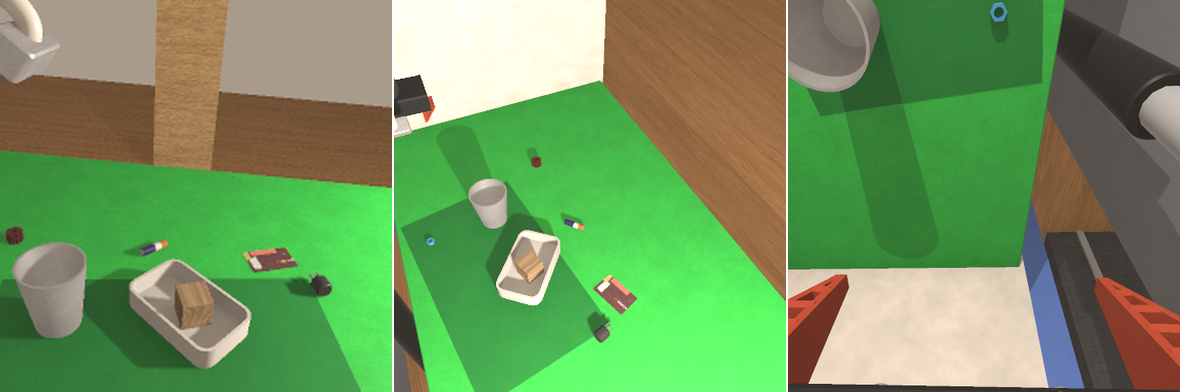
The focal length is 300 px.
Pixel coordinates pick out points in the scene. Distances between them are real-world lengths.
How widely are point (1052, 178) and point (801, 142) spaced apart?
1.33 metres

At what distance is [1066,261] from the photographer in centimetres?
166.5

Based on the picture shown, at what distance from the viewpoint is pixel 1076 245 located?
69.39 inches

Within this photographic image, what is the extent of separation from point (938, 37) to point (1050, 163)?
1.25m

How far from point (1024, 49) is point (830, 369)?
1.720 feet

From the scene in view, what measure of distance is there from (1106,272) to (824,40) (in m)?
1.65

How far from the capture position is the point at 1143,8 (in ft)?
1.99

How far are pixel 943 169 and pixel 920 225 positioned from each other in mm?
127

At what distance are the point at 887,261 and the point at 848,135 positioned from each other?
0.27 metres

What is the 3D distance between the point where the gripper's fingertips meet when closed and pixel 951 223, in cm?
40.7

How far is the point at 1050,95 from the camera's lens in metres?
1.24

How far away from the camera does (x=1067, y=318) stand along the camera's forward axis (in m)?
1.48

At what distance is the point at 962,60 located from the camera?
353mm

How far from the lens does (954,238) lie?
1.790ft

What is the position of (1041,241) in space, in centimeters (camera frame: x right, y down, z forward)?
(19.8, 15.9, 104.2)

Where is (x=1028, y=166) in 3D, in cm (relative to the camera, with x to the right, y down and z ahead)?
(6.7, -4.5, 45.4)

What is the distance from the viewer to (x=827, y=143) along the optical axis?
409 millimetres

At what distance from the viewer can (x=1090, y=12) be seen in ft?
2.79

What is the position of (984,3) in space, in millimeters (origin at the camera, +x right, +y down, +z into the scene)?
(0, -205, 319)
